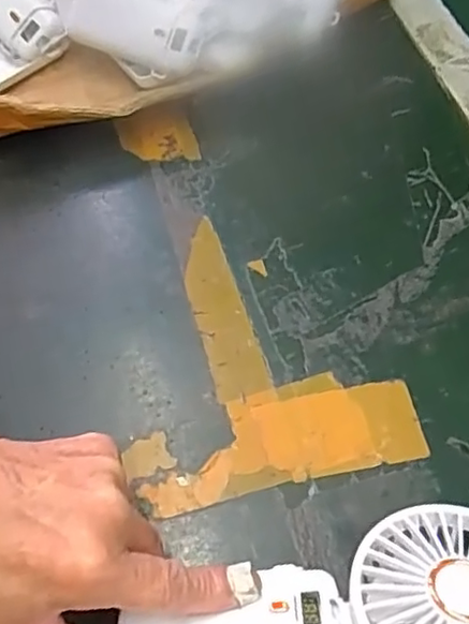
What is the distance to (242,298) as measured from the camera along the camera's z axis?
39.3 centimetres

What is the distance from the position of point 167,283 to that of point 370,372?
0.432 feet

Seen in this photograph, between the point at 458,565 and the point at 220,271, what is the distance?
20.7cm

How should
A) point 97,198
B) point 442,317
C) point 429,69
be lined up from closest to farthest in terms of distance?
point 442,317 < point 97,198 < point 429,69

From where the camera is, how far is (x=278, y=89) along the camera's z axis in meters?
0.45

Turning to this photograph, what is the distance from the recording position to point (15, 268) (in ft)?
1.33

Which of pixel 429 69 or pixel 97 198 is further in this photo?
pixel 429 69

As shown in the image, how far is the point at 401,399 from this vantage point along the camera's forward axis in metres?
0.36

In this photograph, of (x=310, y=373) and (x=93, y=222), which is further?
(x=93, y=222)

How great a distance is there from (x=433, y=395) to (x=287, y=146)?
193 mm

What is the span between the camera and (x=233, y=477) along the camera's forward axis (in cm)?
34.6

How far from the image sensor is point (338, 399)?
0.36 metres

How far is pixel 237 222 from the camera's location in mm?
422

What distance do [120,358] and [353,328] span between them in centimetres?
13.7

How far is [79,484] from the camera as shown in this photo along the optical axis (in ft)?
0.84

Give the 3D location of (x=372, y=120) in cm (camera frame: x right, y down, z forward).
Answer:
(9.9, -13.6, 45.2)

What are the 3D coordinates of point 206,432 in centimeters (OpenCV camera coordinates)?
(-1.5, 6.5, 35.8)

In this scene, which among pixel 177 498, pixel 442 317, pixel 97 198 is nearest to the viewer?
pixel 177 498

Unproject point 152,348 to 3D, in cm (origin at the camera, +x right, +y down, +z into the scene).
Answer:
(-4.7, 2.1, 38.2)

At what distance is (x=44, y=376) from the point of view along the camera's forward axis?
0.38 m

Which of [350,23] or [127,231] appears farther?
[350,23]

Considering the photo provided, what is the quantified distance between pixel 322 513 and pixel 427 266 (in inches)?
6.44

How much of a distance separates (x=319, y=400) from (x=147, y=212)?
0.17 metres
